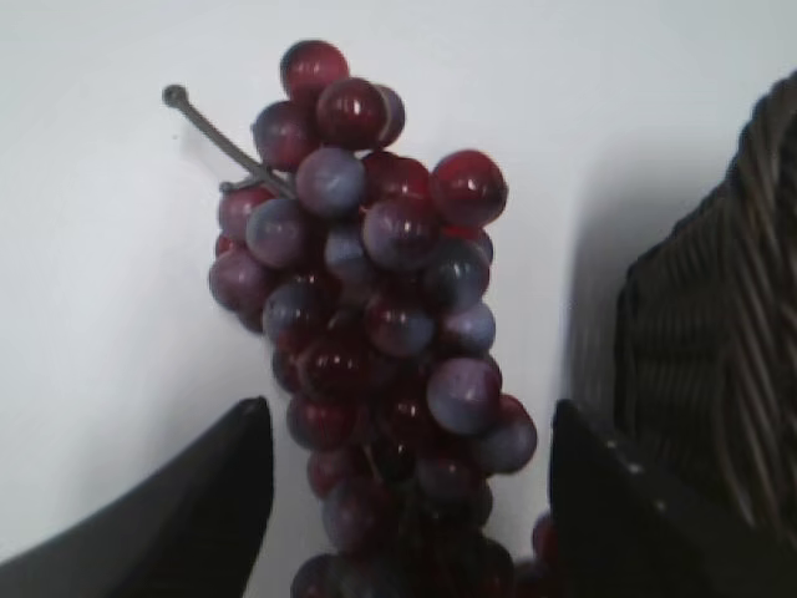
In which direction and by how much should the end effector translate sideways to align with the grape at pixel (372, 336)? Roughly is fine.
It's 1 cm left.
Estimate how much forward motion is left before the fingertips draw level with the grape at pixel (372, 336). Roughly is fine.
Approximately 4 cm.
